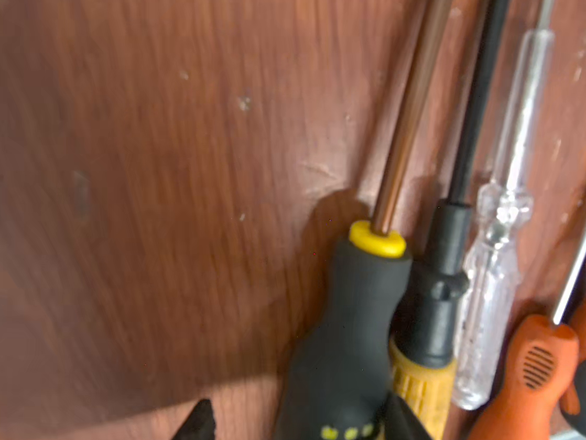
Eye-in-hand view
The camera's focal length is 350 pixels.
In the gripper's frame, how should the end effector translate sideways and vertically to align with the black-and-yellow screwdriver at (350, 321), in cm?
Right 1.3 cm, up 2.5 cm.

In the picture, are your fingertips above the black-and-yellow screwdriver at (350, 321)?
No.

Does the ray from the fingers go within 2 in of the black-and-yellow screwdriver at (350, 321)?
Yes

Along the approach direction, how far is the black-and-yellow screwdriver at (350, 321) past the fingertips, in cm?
Roughly 0.5 cm.

